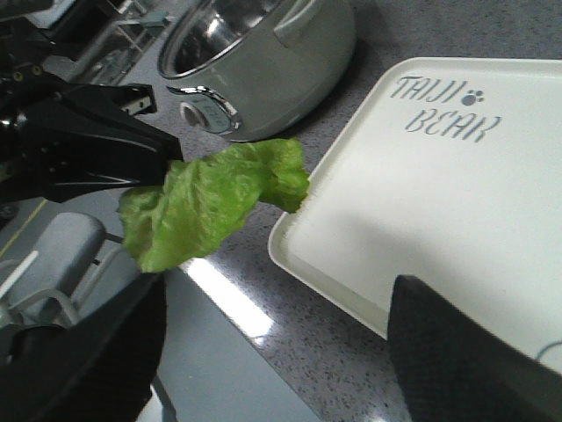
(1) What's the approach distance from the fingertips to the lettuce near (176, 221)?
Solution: around 8.3 cm
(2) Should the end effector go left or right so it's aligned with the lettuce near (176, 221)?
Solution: left
